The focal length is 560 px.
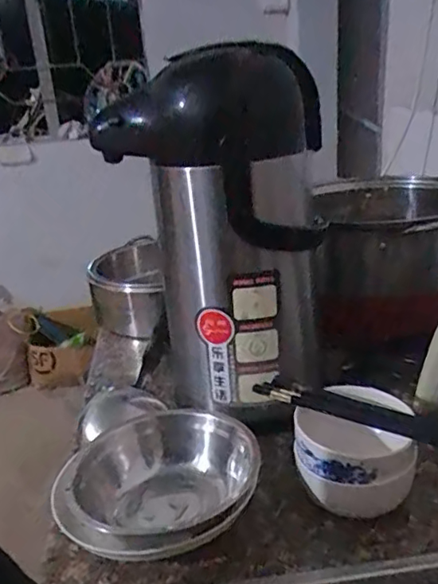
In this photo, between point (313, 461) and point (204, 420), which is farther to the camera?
point (204, 420)

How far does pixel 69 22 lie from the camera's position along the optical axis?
2053 millimetres

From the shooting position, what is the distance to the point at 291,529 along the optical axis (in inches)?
18.84

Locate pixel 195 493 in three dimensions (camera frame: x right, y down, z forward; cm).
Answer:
(-2.2, 18.7, 51.5)

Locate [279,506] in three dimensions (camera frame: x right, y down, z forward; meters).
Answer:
(0.056, 0.197, 0.508)

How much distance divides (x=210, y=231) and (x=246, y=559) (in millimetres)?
302

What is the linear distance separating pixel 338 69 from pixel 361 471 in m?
1.973

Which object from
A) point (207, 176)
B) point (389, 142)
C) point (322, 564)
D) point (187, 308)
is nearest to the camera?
point (322, 564)

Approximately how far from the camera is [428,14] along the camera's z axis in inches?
37.59

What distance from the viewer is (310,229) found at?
574mm

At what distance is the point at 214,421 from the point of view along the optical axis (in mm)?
541

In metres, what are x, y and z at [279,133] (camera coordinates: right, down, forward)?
(0.057, -0.149, 0.535)

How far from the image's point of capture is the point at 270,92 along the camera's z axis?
1.744 ft

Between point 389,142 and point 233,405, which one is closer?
point 233,405

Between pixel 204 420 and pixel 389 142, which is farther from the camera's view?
pixel 389 142

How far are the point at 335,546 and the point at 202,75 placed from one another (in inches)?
17.34

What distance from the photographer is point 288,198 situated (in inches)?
21.92

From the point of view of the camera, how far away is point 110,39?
2.076 m

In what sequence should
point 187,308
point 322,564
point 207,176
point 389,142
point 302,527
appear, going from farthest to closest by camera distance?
1. point 389,142
2. point 187,308
3. point 207,176
4. point 302,527
5. point 322,564

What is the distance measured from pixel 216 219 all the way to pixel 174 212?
0.049 m

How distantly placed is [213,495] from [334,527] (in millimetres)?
110

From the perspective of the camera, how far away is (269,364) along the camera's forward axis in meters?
0.582

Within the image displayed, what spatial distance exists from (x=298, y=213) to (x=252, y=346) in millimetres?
142
